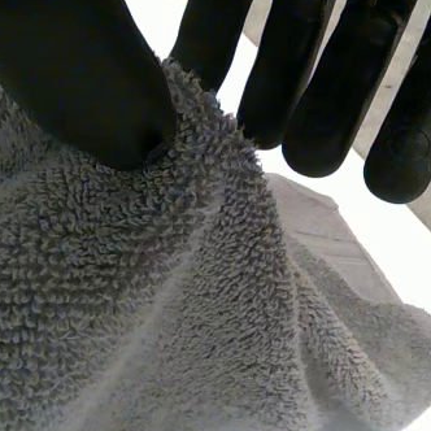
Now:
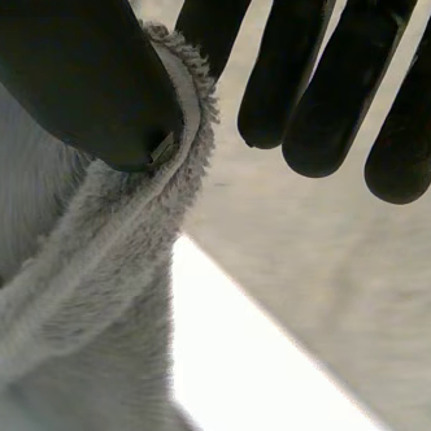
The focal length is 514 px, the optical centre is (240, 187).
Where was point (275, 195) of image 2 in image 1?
out of view
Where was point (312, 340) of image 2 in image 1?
out of view
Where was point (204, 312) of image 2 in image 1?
[377, 209]
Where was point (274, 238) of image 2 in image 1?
out of view
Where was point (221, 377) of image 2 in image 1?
[404, 270]
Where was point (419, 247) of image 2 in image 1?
out of view
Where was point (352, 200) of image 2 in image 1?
out of view
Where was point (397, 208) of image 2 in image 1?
out of view
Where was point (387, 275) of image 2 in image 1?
out of view
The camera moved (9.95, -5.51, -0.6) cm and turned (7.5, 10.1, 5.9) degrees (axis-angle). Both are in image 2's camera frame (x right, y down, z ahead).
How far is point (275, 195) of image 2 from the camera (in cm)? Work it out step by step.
In image 1: out of view, so can't triangulate
Estimated depth ≈ 73.2 cm
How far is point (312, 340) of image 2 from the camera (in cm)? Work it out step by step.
In image 1: out of view, so can't triangulate
Estimated depth ≈ 68.6 cm
